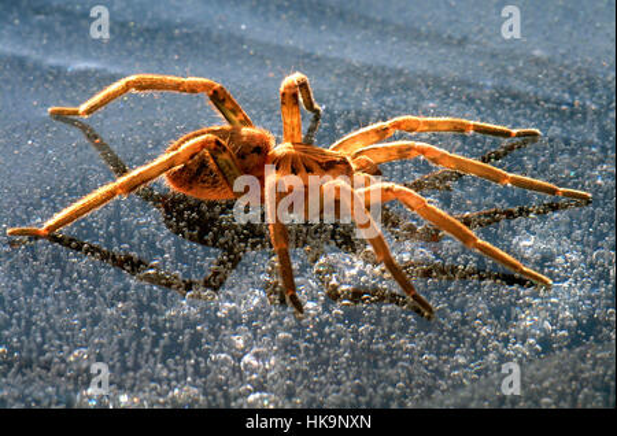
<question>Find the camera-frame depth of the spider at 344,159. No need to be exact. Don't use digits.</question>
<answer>One hundred fifty-four millimetres.</answer>
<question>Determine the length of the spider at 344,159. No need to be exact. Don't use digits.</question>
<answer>Eighty-five millimetres.</answer>
